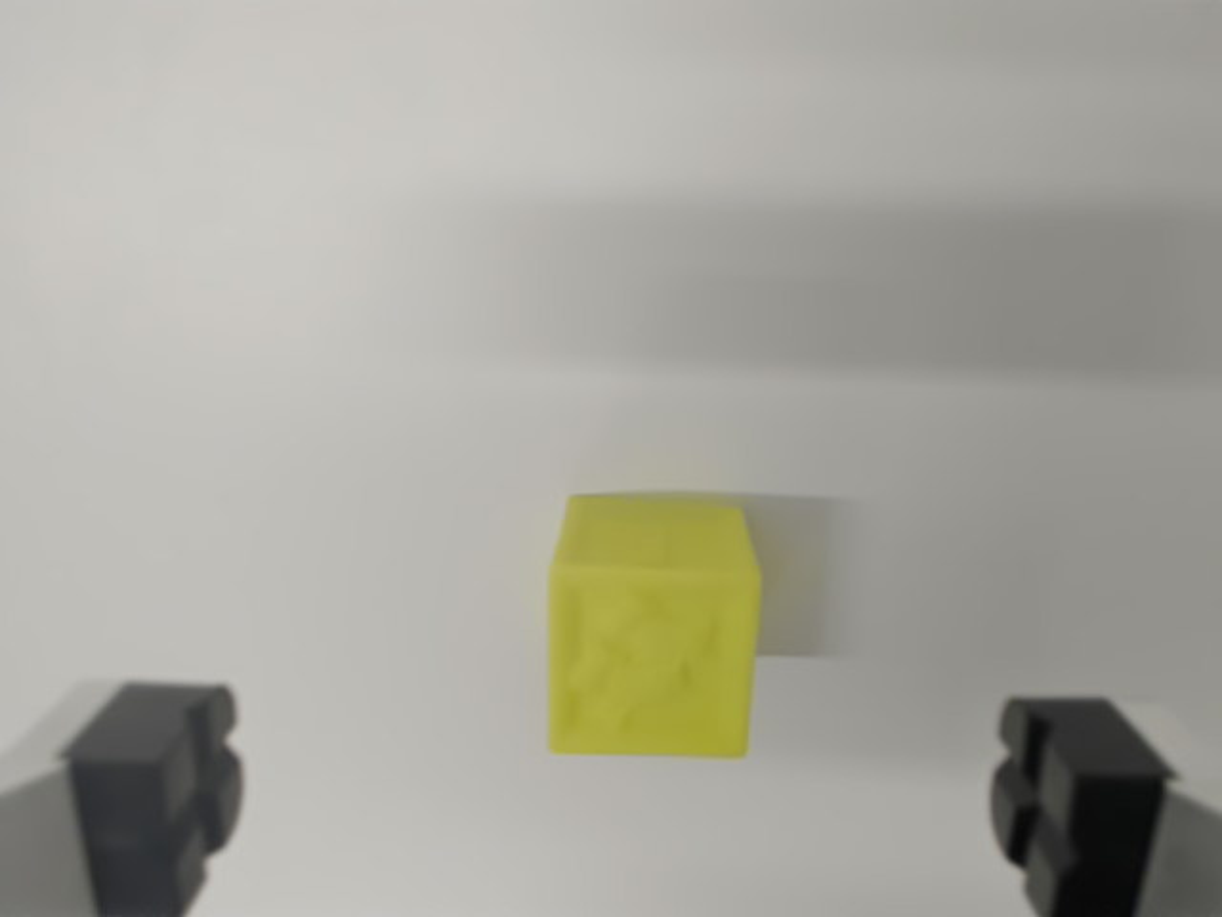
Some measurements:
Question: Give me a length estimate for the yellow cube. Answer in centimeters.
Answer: Roughly 7.5 centimetres

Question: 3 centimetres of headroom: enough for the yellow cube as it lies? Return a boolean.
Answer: False

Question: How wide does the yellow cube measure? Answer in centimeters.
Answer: Roughly 5.3 centimetres

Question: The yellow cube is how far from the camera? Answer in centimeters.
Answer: Roughly 24.8 centimetres

